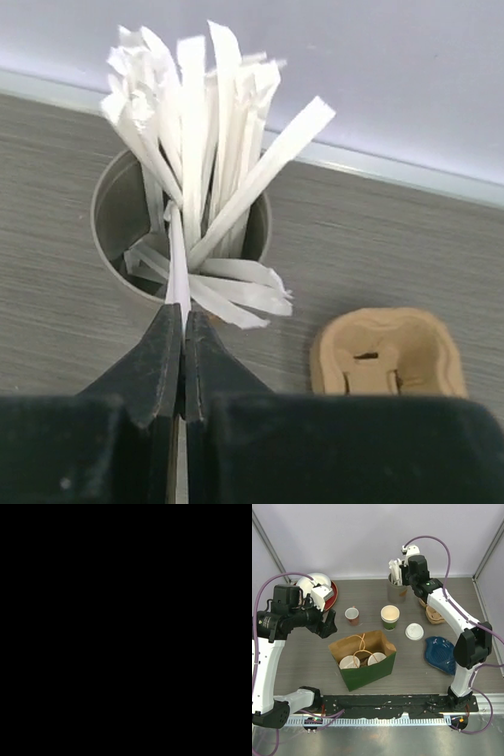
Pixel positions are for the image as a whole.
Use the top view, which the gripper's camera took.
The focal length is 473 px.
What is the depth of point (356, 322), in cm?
34.9
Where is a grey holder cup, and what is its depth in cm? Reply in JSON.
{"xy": [115, 225], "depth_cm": 29.2}
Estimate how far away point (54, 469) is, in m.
0.031
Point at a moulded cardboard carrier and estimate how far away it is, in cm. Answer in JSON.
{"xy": [388, 352], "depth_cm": 38.1}
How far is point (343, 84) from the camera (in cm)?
40.5
